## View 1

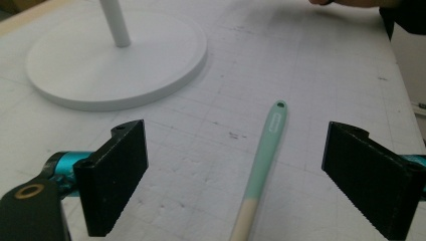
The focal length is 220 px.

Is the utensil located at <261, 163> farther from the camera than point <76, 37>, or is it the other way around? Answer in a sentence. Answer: Point <76, 37> is further away.
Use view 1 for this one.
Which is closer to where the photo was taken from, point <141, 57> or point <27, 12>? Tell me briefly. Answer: point <141, 57>
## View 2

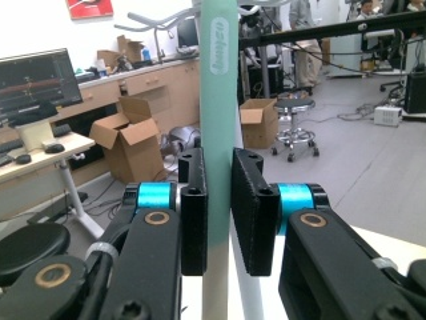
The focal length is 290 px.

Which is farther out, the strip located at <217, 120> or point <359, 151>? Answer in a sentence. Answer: It would be point <359, 151>.
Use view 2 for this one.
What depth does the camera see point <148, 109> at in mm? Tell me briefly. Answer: Estimated at 2112 mm.
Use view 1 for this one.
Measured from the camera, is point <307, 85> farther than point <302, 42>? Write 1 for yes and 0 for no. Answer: 0
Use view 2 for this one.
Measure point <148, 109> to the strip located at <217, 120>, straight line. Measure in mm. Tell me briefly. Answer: 2104 mm
